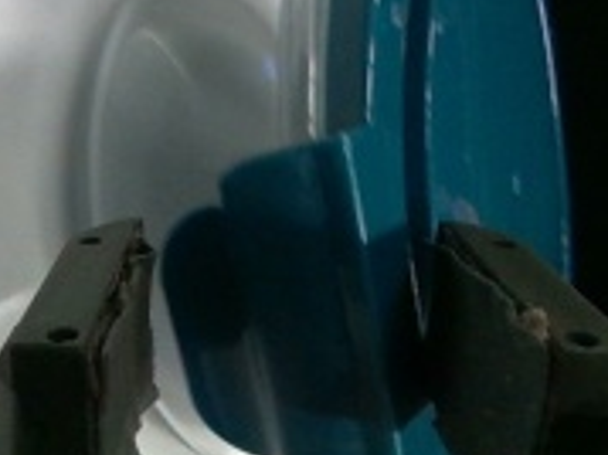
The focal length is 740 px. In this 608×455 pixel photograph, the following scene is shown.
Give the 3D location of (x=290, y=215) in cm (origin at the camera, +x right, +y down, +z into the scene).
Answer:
(-0.2, -0.1, 8.5)

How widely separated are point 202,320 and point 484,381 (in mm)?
39

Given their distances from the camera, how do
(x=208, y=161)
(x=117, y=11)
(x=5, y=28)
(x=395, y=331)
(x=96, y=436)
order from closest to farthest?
(x=96, y=436) → (x=395, y=331) → (x=5, y=28) → (x=117, y=11) → (x=208, y=161)

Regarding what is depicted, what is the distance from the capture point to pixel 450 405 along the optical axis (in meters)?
0.09

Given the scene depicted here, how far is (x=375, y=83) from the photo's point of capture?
92 millimetres

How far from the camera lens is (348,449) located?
89 mm

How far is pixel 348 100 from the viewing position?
0.301 ft

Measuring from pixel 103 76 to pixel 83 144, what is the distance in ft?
0.05

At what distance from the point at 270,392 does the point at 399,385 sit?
0.052ft

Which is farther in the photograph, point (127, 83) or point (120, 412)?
point (127, 83)

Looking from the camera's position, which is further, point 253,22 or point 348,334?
point 253,22

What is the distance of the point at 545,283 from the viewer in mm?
84

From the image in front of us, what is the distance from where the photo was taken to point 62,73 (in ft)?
0.45

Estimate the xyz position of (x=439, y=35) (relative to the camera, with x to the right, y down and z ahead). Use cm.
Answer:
(1.9, -2.7, 11.0)

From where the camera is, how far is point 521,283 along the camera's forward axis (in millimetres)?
83

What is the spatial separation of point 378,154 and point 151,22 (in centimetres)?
9.2

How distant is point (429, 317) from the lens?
0.10 metres

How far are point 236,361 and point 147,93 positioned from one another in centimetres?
8.0

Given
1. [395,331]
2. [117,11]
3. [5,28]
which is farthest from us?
[117,11]

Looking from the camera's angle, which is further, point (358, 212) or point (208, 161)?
point (208, 161)

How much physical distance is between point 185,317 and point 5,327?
1.54 inches

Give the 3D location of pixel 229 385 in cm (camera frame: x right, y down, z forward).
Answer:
(-1.1, 2.2, 10.2)

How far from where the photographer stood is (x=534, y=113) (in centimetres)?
18.5
